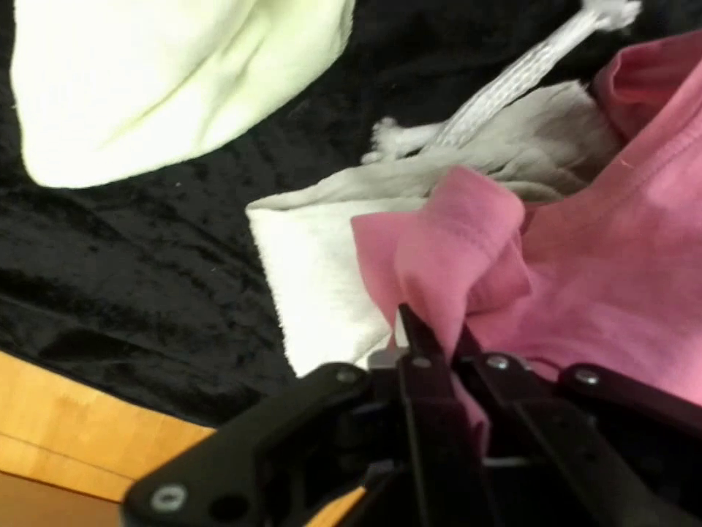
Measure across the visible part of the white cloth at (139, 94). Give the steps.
Real span ≈ 13.2 cm
Endpoints: (14, 94), (297, 94)
Span in the image = 297 − 14 = 283 px
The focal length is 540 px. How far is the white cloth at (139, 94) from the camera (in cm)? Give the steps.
Distance = focal length × real span / span in the image = 540 × 13.2 / 283 = 25.2 cm
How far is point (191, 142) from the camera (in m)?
0.259
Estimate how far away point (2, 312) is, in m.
0.322
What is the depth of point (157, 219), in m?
0.294
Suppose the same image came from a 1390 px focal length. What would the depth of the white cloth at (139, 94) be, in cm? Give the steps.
Distance = focal length × real span / span in the image = 1390 × 13.2 / 283 = 64.8 cm
